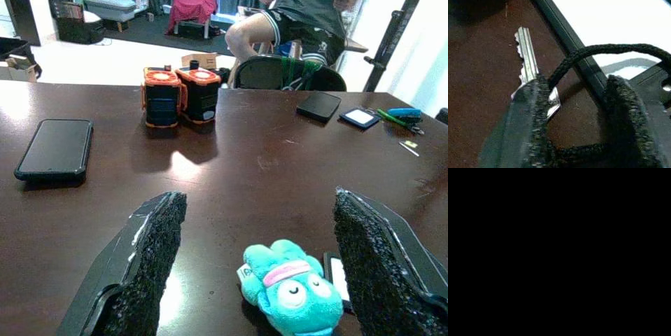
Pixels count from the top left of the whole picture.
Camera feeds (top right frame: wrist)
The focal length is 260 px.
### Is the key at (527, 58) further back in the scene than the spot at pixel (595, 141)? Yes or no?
Yes

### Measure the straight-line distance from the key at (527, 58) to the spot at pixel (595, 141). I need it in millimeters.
53mm

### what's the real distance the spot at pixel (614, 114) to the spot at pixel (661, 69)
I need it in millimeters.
35mm

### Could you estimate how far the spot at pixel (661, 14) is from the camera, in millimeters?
130mm

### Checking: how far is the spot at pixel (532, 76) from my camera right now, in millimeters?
128mm

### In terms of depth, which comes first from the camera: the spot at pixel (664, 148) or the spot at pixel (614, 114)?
The spot at pixel (664, 148)

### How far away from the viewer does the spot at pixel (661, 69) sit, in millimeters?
115mm

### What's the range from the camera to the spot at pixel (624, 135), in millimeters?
87mm

